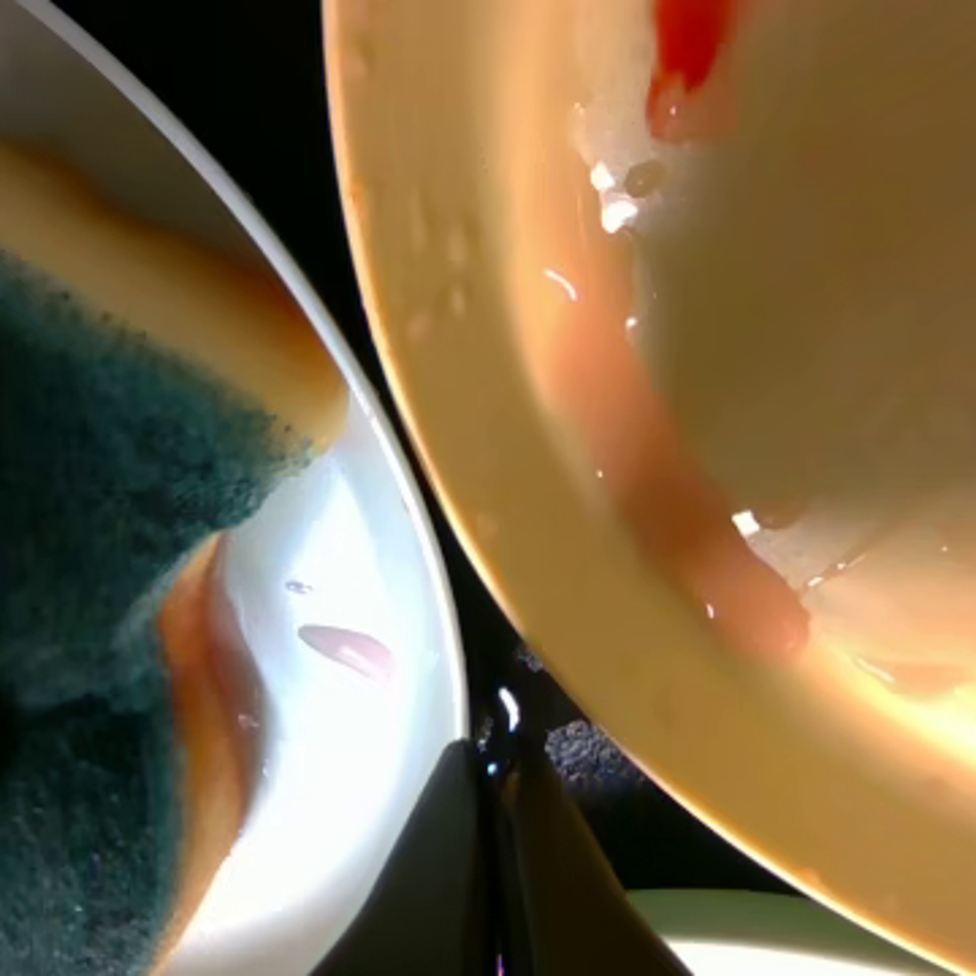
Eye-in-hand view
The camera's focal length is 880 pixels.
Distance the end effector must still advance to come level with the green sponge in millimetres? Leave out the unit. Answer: 16
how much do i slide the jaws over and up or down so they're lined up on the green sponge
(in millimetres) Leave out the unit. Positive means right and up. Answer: -48, 35
